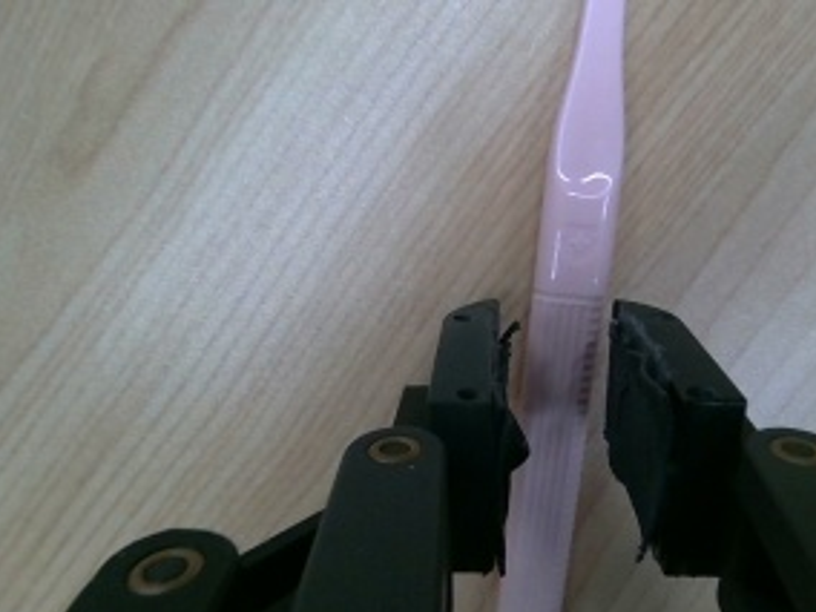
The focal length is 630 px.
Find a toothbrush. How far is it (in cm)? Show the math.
Position in the image: (590, 136)
Opposite edges: (529, 341), (595, 348)
Size in the image = sqrt((595 - 529)^2 + (348 - 341)^2) = 66 px
Real size: about 1.0 cm
Distance = focal length * real size / size in the image = 630 * 1.0 / 66 = 9.5 cm
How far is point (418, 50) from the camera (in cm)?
10.1
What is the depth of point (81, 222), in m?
0.106
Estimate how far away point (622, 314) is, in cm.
9.2
